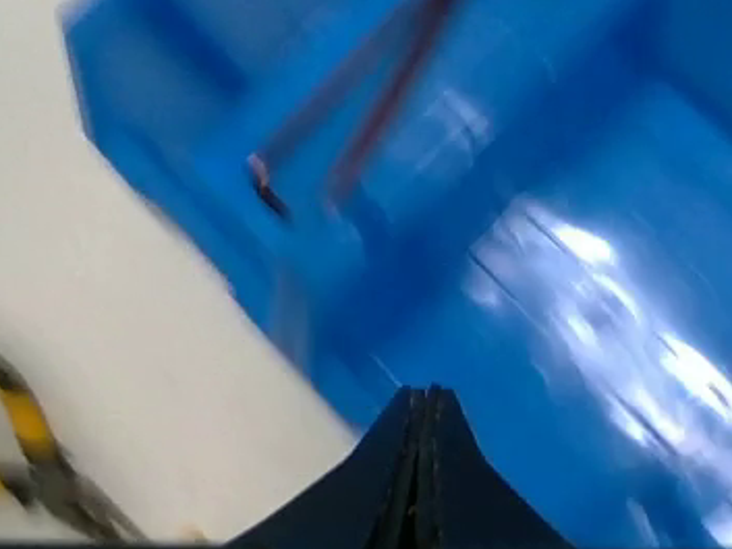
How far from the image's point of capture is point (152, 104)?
0.41m

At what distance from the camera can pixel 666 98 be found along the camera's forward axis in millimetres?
380

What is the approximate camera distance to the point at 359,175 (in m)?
0.41

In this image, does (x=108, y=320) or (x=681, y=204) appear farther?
(x=108, y=320)

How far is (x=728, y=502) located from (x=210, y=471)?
9.59 inches

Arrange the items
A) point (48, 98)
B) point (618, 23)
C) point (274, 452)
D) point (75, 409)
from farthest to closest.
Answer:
1. point (48, 98)
2. point (75, 409)
3. point (274, 452)
4. point (618, 23)

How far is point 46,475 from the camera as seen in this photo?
417 mm

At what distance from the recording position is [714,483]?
0.34 m

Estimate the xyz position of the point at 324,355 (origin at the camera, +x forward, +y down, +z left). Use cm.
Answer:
(34.0, 3.4, 1.6)

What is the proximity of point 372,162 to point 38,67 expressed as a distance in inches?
8.24

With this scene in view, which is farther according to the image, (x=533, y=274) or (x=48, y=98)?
(x=48, y=98)

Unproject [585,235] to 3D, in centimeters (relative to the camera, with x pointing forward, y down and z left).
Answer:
(37.6, -1.9, -10.4)

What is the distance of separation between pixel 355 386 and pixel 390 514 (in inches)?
9.68

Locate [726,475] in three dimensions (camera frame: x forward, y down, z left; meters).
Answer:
(0.335, 0.088, -0.158)

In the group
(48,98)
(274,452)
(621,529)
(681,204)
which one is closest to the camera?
(621,529)

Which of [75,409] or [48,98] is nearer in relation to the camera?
[75,409]

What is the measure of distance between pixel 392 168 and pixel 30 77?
285 mm

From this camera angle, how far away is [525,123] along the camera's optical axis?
31.9 centimetres

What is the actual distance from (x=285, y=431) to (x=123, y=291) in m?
0.12

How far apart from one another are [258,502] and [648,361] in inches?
7.73

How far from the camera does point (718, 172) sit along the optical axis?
1.197 ft

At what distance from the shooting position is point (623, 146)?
1.249 ft

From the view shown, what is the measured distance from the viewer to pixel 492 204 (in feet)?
1.20
